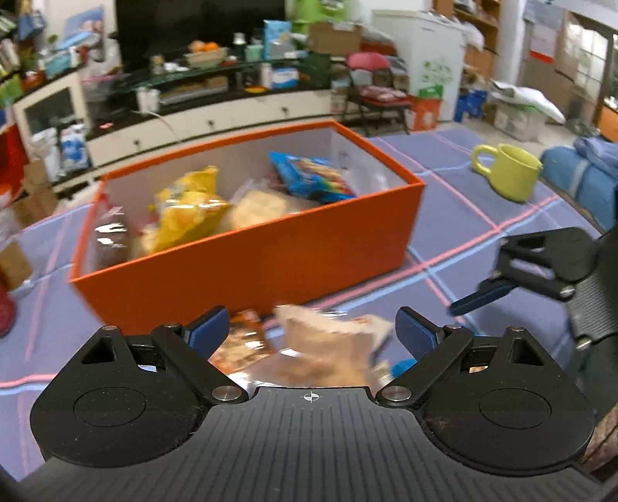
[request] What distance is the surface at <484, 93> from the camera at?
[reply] From the viewpoint of this photo, the surface at <484, 93> is 195.5 cm away.
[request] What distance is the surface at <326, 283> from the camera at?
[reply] From the viewpoint of this photo, the surface at <326, 283> is 25.6 cm away.
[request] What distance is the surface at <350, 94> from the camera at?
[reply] From the viewpoint of this photo, the surface at <350, 94> is 137.0 cm away.
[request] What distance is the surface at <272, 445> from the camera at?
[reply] From the viewpoint of this photo, the surface at <272, 445> is 4.2 cm away.
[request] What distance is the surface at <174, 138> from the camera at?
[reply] From the viewpoint of this photo, the surface at <174, 138> is 129.5 cm away.
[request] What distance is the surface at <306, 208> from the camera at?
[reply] From the viewpoint of this photo, the surface at <306, 208> is 27.7 cm away.
